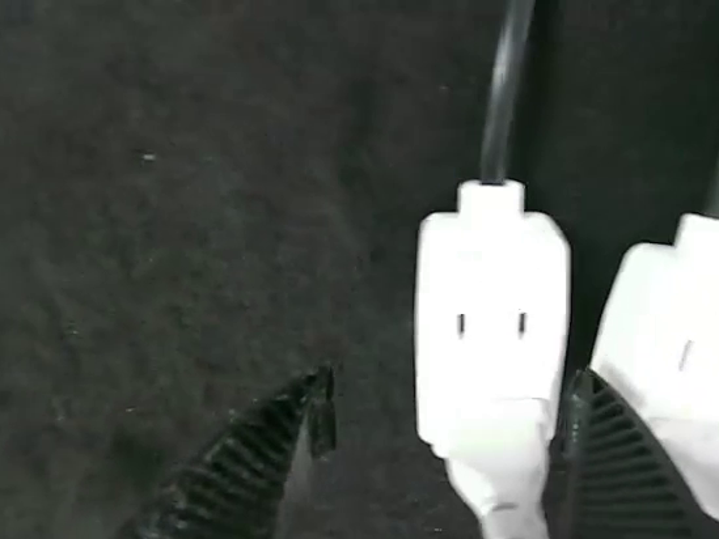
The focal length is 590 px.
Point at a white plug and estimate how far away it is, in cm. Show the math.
Position in the image: (493, 280)
Edges: (417, 388), (558, 392)
Size in the image = √((558 - 417)² + (392 - 388)²) = 141 px
Physical size ≈ 2.9 cm
Distance from the camera = focal length × physical size / size in the image = 590 × 2.9 / 141 = 12.1 cm
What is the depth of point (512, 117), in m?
0.12
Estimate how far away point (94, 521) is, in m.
0.17
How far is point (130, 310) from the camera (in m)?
0.14
